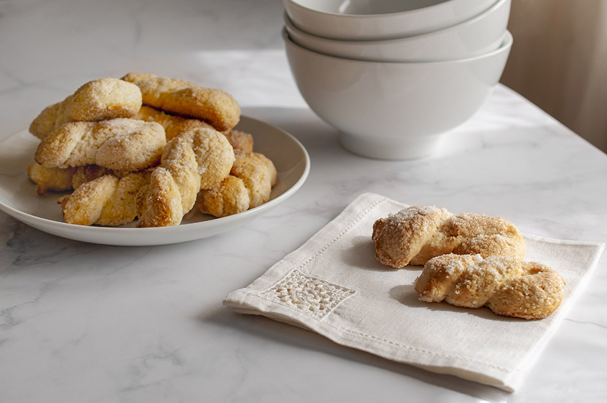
Measure the bowl rim at pixel x=486, y=55 for me, longest side. (in millimetres) Number only. Answer: 164
So which is further, the white linen napkin or the white ceramic bowl at pixel x=394, y=98? Answer: white ceramic bowl
I need the length of the ricotta braid cookie at pixel x=492, y=284. (in millimetres) Number only. Answer: 78
